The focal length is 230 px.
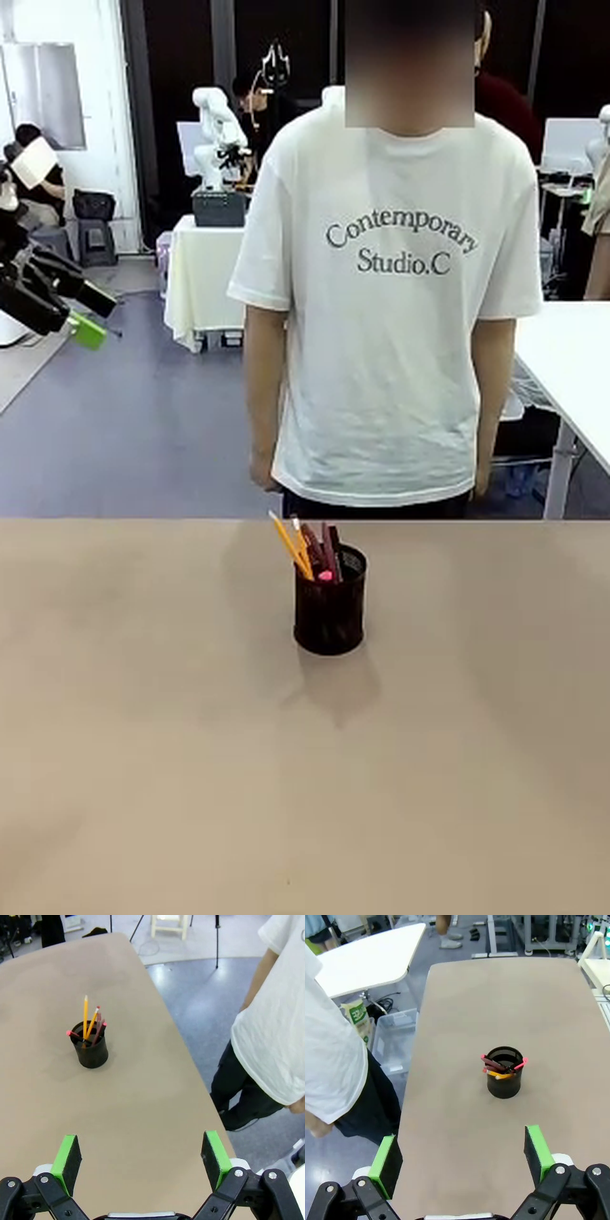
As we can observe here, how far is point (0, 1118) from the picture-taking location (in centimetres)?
49.8

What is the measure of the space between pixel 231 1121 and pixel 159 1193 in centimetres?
75.8

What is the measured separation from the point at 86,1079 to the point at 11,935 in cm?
297.9

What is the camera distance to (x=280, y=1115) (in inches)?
61.04

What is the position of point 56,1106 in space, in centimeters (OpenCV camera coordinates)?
(-23.6, 9.5, 53.2)

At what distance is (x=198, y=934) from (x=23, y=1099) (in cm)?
309.8

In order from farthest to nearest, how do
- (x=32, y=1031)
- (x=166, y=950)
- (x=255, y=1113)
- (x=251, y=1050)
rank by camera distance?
(x=166, y=950)
(x=255, y=1113)
(x=251, y=1050)
(x=32, y=1031)

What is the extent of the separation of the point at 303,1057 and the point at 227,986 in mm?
1924

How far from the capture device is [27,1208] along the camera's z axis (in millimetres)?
80

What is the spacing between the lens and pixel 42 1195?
0.081 metres

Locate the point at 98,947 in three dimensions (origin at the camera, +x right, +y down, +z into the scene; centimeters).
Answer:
(-22.3, -51.3, 87.1)

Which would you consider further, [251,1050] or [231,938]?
[231,938]

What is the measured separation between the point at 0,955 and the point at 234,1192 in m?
3.362

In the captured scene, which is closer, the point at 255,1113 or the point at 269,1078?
the point at 269,1078

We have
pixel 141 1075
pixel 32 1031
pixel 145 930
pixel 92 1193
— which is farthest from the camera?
pixel 145 930

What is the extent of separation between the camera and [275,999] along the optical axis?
0.551 m

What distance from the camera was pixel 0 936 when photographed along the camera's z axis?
2350mm

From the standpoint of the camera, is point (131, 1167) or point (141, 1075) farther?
point (141, 1075)

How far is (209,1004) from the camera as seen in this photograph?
6.808 ft

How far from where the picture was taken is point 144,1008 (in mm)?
702

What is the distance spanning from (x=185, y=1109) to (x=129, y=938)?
2.656m

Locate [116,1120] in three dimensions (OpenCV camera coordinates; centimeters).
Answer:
(-8.4, 12.3, 52.8)

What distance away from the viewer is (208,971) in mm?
2340
